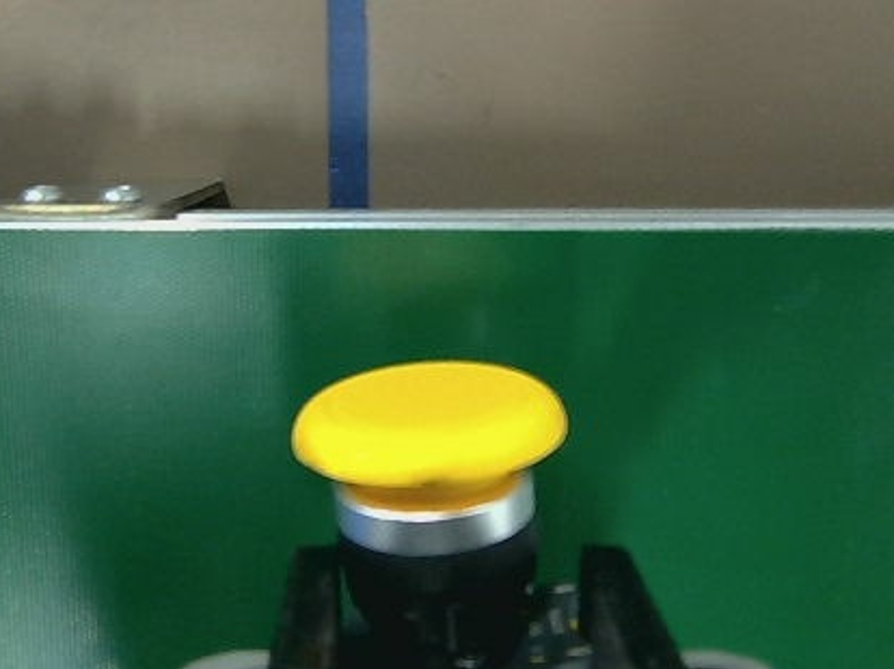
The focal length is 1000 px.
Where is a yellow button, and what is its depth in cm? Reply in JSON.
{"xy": [437, 426], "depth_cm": 14.5}
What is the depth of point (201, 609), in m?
0.194
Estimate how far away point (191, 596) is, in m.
0.193
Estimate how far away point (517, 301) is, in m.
0.186
